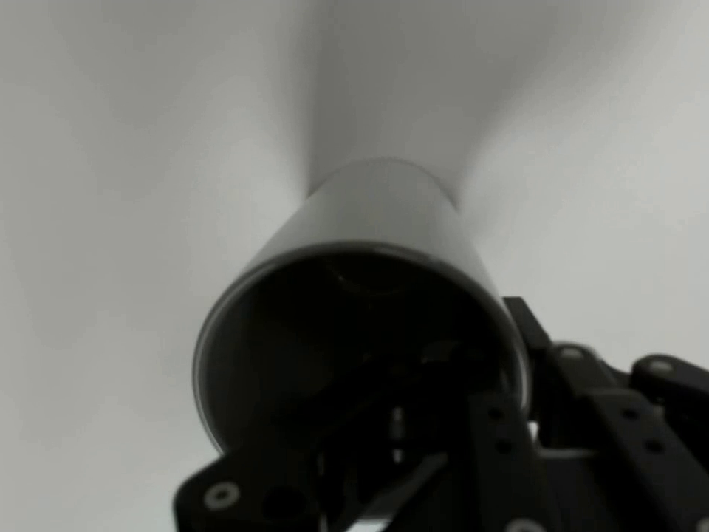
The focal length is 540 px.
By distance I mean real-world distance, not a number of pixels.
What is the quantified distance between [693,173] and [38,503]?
43.3cm

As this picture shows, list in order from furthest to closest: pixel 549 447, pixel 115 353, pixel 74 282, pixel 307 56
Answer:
pixel 115 353 → pixel 74 282 → pixel 307 56 → pixel 549 447

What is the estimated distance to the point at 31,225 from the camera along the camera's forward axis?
0.262m

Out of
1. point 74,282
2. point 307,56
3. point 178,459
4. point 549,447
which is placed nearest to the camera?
point 549,447

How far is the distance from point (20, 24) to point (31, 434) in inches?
9.24

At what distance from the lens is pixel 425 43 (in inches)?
8.43

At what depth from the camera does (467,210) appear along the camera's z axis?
0.828 feet

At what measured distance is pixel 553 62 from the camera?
21.6cm

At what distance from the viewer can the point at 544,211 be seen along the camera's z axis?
251mm

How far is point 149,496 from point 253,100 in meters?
0.276

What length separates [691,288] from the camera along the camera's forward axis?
10.68 inches

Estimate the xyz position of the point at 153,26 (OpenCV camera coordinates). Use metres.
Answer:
(-0.076, -0.092, 0.215)

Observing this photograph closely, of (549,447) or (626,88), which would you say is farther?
(626,88)

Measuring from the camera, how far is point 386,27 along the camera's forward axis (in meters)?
0.211

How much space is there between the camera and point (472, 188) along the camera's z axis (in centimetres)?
24.6

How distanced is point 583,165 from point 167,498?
1.076 feet

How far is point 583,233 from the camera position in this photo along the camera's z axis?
257mm

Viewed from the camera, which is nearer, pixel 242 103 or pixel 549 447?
pixel 549 447

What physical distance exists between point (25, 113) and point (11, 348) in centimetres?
13.4

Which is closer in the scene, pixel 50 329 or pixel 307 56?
pixel 307 56

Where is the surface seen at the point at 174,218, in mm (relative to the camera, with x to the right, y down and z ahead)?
(-83, -22, 258)

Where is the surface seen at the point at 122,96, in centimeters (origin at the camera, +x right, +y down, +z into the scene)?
(-9.4, -6.9, 22.9)

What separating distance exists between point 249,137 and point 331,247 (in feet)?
0.441
